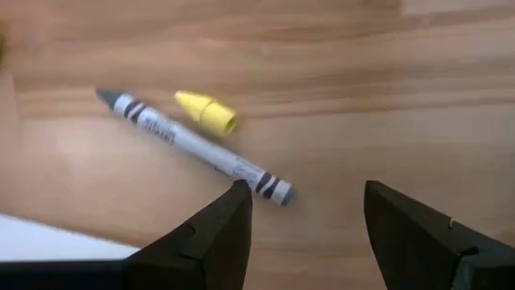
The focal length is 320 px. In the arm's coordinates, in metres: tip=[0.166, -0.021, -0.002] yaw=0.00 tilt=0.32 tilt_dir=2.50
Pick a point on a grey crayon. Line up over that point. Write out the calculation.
Grey crayon: pixel (194, 147)
Going straight down, the gripper lands at: (319, 183)
Offset right in the picture: about -0.049 m
Offset up in the picture: about 0.012 m
Picture right, in the arm's axes = (cos(yaw), sin(yaw)) = (cos(0.00), sin(0.00)) = (1.000, 0.000)
Picture up, in the arm's axes = (-sin(yaw), cos(yaw)) = (0.000, 1.000)
Move = offset right * picture right + offset up * picture up = -0.049 * (1.000, 0.000) + 0.012 * (0.000, 1.000) = (-0.049, 0.012) m
Target = tip + move = (0.166, -0.021) + (-0.049, 0.012) = (0.117, -0.009) m
Distance to move = sqrt((-0.049)^2 + 0.012^2) = 0.050 m
Lined up before moving (within 0.02 m)? 0.050 >= 0.02, so no
